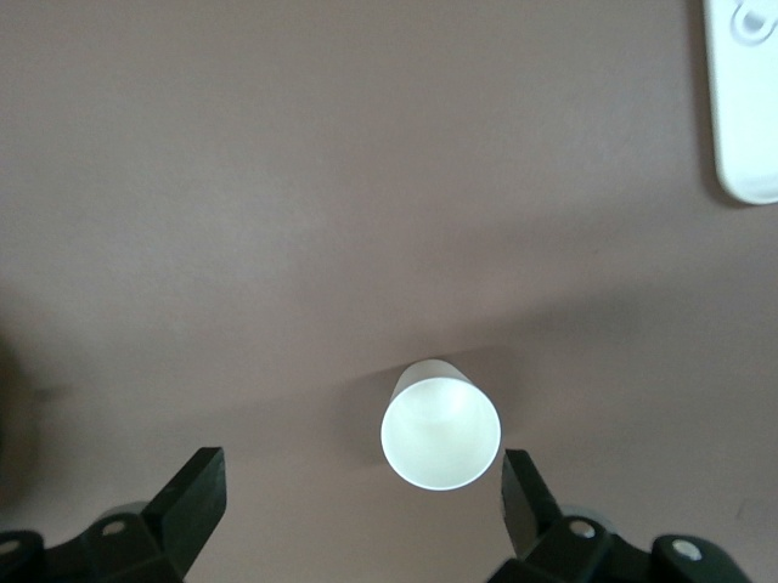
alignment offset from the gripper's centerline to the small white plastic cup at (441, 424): Right by 50 millimetres / down by 61 millimetres
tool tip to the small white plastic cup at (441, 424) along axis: 216 millimetres
